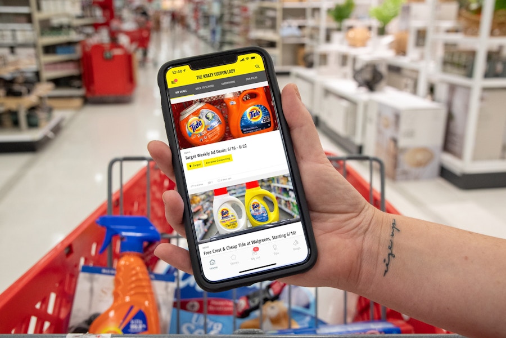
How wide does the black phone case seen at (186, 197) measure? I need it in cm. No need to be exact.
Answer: Around 7 cm.
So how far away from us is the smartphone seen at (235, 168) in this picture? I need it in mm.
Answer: Around 433 mm.
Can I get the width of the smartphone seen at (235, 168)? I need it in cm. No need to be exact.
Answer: Around 8 cm.
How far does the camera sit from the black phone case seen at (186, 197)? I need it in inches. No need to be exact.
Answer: Around 17 in.
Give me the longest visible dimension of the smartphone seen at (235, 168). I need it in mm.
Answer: Around 144 mm.
